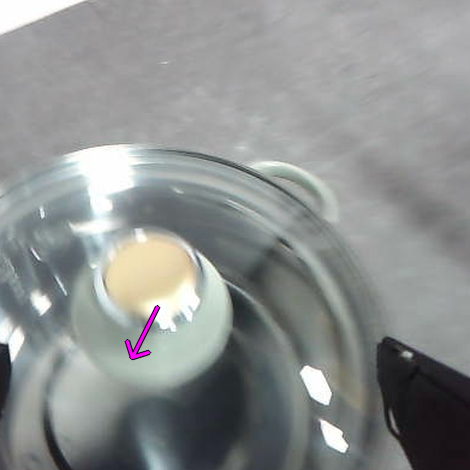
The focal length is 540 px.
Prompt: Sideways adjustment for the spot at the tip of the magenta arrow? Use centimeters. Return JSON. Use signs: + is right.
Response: {"right_cm": -2.7}

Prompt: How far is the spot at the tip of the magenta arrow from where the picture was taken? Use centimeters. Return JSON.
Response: {"answer_cm": 23.3}

